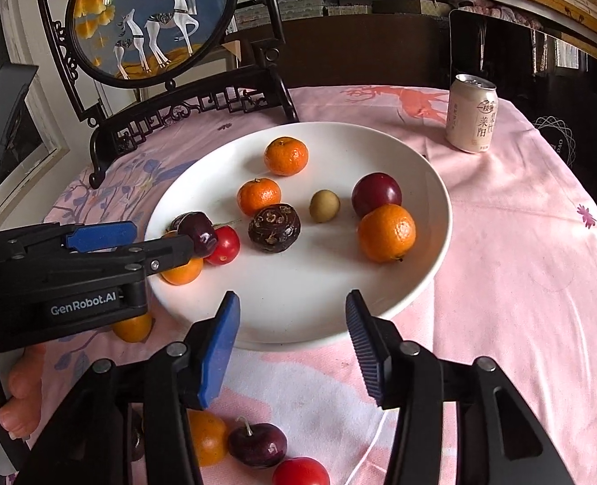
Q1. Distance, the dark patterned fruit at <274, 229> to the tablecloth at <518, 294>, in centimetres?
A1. roughly 19.3 centimetres

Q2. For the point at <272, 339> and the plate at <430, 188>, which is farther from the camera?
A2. The plate at <430, 188> is the farther one.

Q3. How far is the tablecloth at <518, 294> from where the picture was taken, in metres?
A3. Approximately 0.149 metres.

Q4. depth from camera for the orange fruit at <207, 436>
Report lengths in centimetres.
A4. Approximately 10.7 centimetres.

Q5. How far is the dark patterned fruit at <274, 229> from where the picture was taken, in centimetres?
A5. Depth: 19.8 centimetres.

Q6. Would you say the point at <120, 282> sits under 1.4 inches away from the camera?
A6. no

